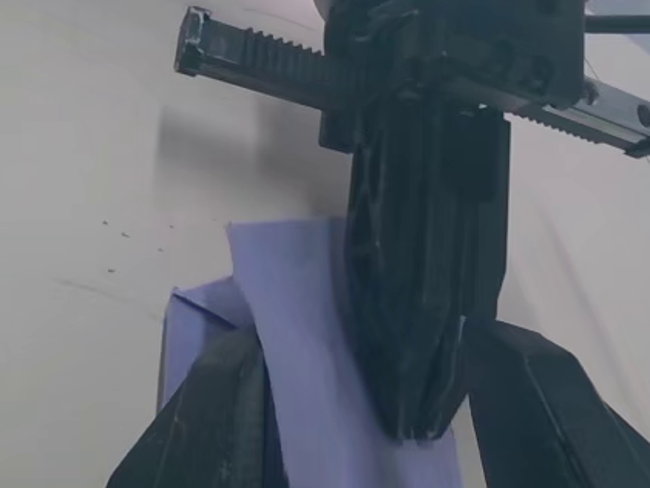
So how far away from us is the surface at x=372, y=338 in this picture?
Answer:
11.4 centimetres.
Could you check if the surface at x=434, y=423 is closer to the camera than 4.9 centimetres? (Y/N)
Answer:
N.
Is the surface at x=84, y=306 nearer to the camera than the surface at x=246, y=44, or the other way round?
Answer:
The surface at x=84, y=306.
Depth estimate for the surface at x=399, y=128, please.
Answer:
12.0 centimetres.
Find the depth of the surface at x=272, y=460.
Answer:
8.4 centimetres.
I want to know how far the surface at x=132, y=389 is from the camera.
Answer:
10.0 centimetres.
